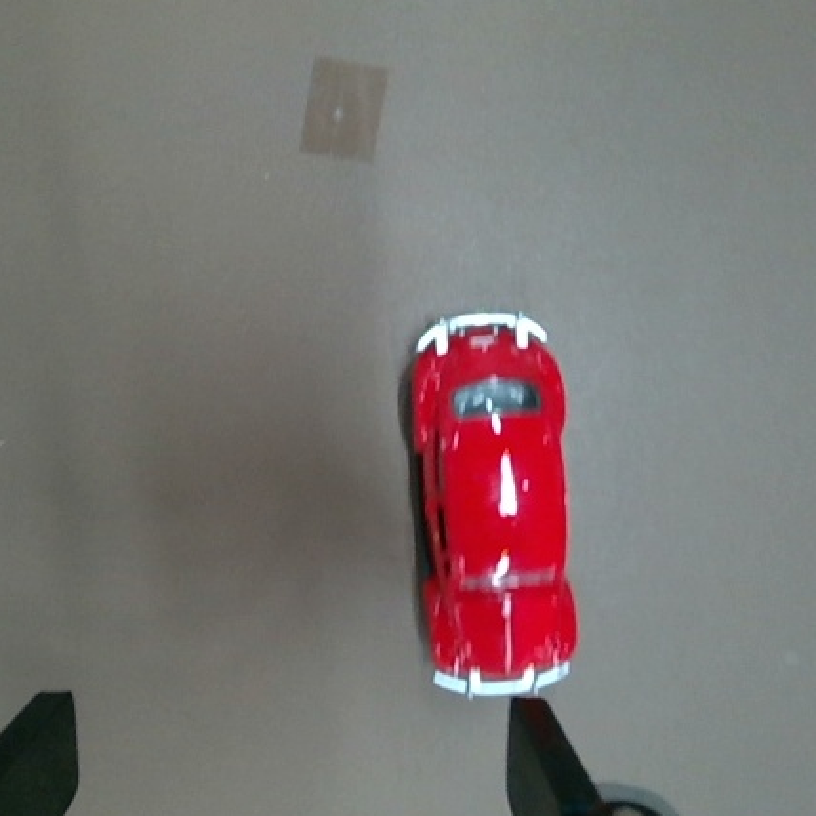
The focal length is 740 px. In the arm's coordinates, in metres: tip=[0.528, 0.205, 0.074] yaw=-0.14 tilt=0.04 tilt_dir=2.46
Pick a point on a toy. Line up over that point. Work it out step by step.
Toy: at (498, 550)
Going straight down, the gripper lands at: (321, 604)
Error right in the image ≈ 0.052 m
Error up in the image ≈ 0.026 m
Image right, in the arm's axes = (cos(yaw), sin(yaw)) = (cos(-0.14), sin(-0.14)) = (0.990, -0.140)
Image up, in the arm's axes = (-sin(yaw), cos(yaw)) = (0.140, 0.990)
Move = error right × image right + error up × image up = 0.052 × (0.990, -0.140) + 0.026 × (0.140, 0.990) = (0.055, 0.018) m
New position = tip + move = (0.528, 0.205) + (0.055, 0.018) = (0.583, 0.223) m
Length of the move = √(0.055² + 0.018²) = 0.058 m
Lined up before moving (within 0.02 m)? 0.058 ≥ 0.02, so no
